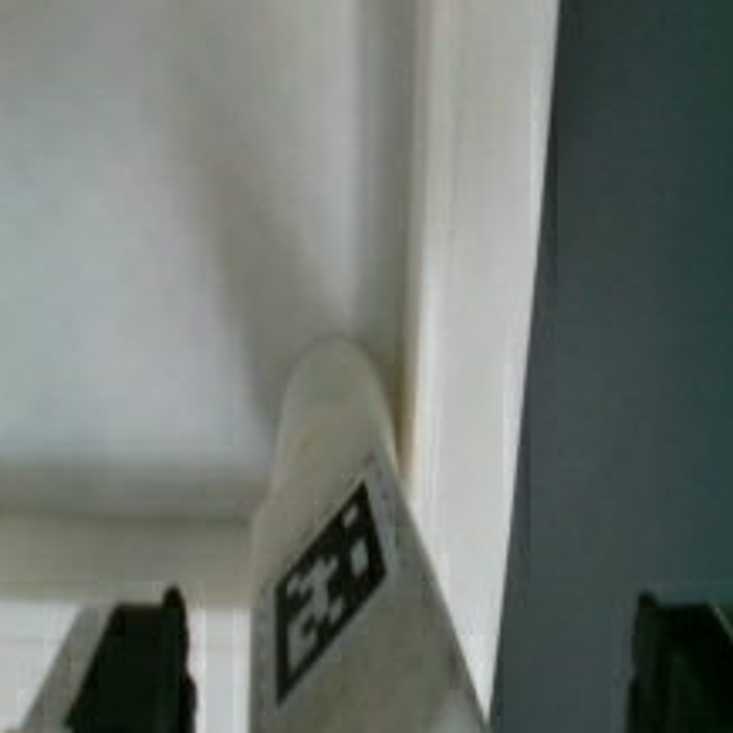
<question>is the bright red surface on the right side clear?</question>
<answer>The surface on the right is dark blue-grey, not red, and it looks clear apart from the gripper finger at the bottom.</answer>
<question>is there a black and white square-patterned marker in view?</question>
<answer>Yes, there's one stuck on the white tapered object near the bottom.</answer>
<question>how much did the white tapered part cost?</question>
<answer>Can't tell its cost from the photo.</answer>
<question>Say whether the spot at (363, 528) sits closer to the lens than the spot at (548, 52) does.</question>
<answer>yes</answer>
<question>Does the camera see the spot at (302, 467) from a shorter distance than the tagged leg at (332, 545)?</question>
<answer>no</answer>
